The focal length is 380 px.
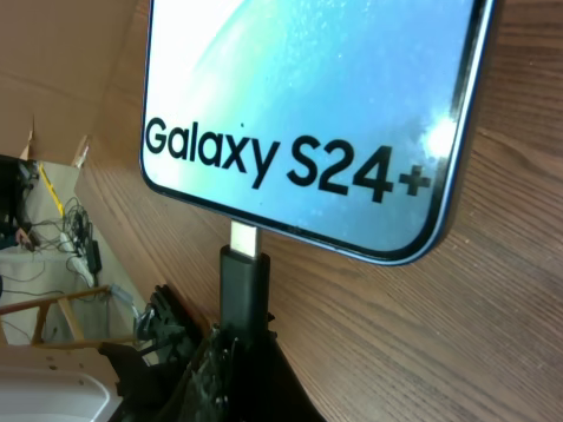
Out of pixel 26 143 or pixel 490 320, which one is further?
pixel 26 143

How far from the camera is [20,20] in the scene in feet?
2.00

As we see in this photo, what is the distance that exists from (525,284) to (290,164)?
295mm

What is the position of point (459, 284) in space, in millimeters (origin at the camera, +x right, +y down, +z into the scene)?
(146, 61, 327)

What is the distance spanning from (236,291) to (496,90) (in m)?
0.32

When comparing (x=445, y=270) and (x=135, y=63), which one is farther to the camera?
(x=135, y=63)

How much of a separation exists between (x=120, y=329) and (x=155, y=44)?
2430 millimetres

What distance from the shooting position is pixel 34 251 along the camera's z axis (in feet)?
9.99

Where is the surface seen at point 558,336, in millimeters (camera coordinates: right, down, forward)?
(195, 89, 285)

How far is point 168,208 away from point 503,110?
1.492ft

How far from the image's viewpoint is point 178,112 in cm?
8.8

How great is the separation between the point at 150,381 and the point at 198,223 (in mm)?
230

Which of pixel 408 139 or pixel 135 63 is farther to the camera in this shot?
pixel 135 63

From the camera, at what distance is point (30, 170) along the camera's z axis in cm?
342.7

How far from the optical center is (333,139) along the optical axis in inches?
2.70

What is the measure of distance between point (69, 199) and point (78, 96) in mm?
2440

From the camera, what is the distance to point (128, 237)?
661 millimetres

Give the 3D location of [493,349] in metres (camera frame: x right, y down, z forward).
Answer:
(0.163, 0.107, 0.307)

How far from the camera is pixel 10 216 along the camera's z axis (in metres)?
3.40

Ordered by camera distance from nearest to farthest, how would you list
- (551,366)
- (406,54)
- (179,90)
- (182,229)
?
(406,54)
(179,90)
(551,366)
(182,229)

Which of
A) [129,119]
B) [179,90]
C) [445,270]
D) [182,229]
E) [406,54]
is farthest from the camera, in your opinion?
[129,119]

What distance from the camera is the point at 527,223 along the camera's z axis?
30.2 cm

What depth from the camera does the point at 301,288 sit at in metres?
0.42
